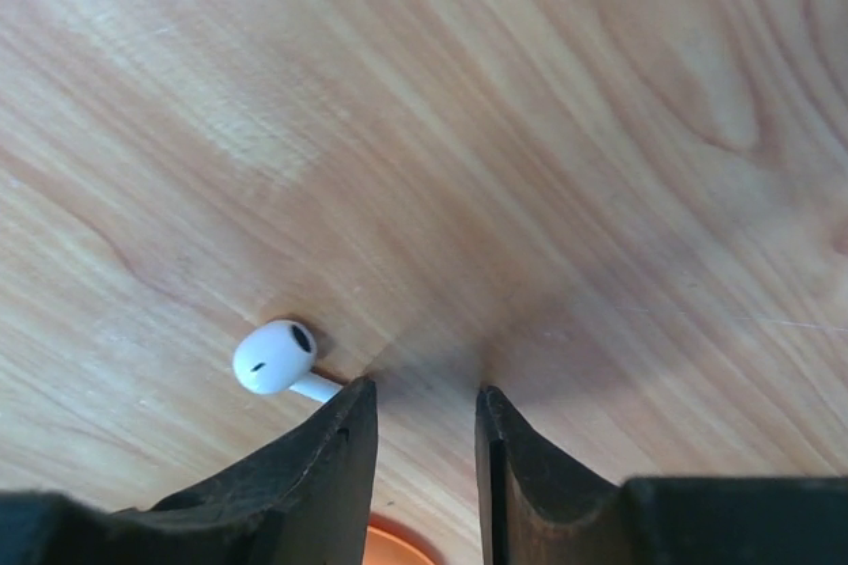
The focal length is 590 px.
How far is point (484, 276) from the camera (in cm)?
12.6
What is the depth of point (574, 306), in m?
0.130
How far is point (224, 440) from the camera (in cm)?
16.7
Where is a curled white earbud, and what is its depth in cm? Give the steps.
Location: (273, 356)
Edges: (247, 388), (316, 352)
Size in the image = √((316 − 247)² + (388 − 352)²) = 78 px
True size ≈ 1.8 cm
Depth = focal length × true size ÷ size in the image = 590 × 1.8 ÷ 78 = 13.6 cm
